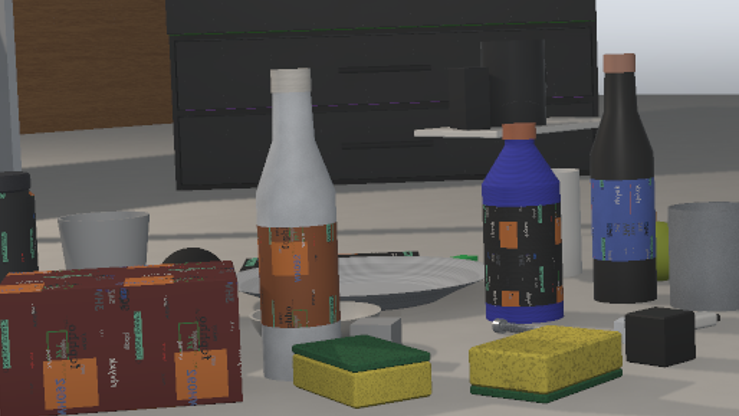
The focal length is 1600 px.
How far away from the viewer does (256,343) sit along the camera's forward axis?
1.365m

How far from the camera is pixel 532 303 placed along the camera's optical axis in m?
1.398

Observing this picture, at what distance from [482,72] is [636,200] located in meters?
0.470

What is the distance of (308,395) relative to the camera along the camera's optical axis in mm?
1154

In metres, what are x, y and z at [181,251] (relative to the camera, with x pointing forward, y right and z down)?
(1.476, -0.170, 0.039)

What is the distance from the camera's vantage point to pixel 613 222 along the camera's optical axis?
147.6 centimetres

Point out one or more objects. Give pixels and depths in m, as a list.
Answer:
- sponge [545,363]: 1.087 m
- bottle [623,193]: 1.470 m

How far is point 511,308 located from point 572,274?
279 mm

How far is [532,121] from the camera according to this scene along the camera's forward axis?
1.941m

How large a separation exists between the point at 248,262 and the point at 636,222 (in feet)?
1.677

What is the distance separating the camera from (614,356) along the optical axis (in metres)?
1.154

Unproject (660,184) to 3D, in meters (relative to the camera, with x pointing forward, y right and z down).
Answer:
(2.637, 0.482, -0.038)

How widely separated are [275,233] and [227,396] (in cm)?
13.0

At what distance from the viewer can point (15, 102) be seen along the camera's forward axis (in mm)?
2601

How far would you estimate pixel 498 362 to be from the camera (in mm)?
1111
